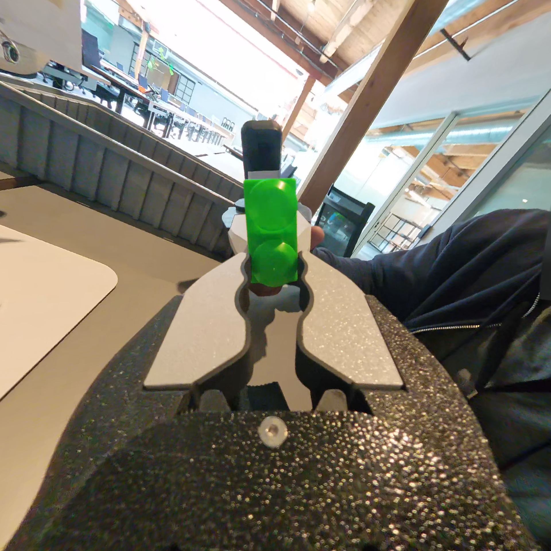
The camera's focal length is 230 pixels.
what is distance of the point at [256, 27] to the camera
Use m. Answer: Looks like 4.482 meters.
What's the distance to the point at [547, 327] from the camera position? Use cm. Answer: Depth: 27.3 centimeters.
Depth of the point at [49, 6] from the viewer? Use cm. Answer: About 16.7 centimeters from the camera.
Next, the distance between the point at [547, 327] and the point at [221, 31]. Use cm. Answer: Roughly 681.9 centimeters in a straight line.
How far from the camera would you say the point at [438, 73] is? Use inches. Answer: Roughly 122.9 inches.
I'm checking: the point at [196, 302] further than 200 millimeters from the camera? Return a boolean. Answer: False
